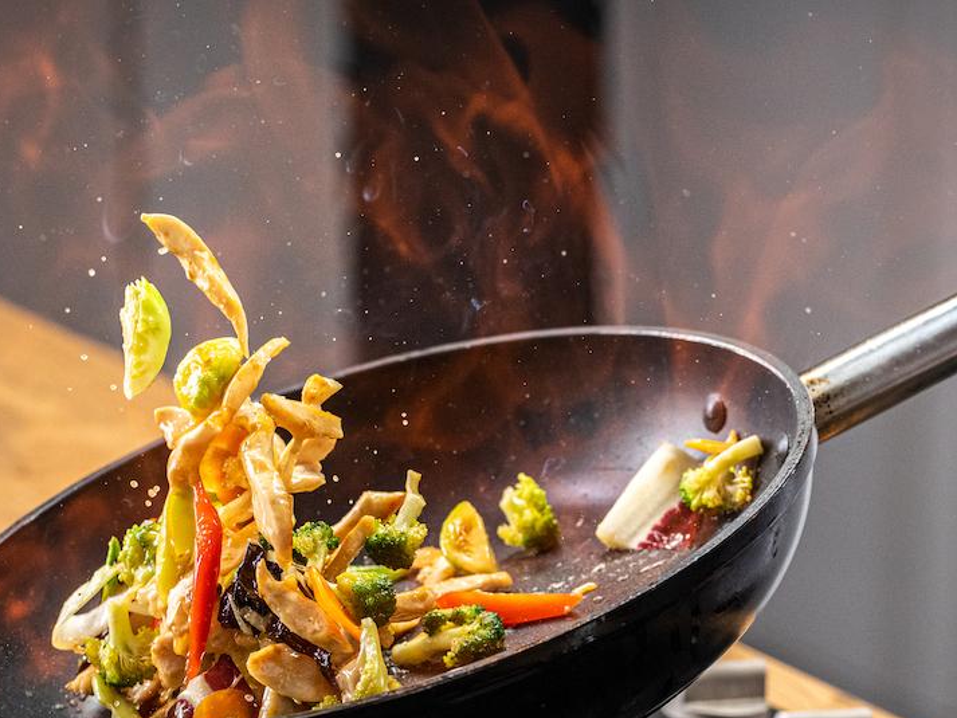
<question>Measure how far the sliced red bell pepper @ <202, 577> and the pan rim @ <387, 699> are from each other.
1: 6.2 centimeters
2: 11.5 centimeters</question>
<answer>2: 11.5 centimeters</answer>
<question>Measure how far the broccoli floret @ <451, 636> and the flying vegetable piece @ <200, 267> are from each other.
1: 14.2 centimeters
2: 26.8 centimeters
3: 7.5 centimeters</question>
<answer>1: 14.2 centimeters</answer>
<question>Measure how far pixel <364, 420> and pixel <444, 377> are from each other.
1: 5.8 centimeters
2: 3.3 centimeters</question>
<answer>2: 3.3 centimeters</answer>
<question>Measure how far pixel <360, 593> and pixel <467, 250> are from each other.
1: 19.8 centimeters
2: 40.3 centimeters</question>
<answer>1: 19.8 centimeters</answer>
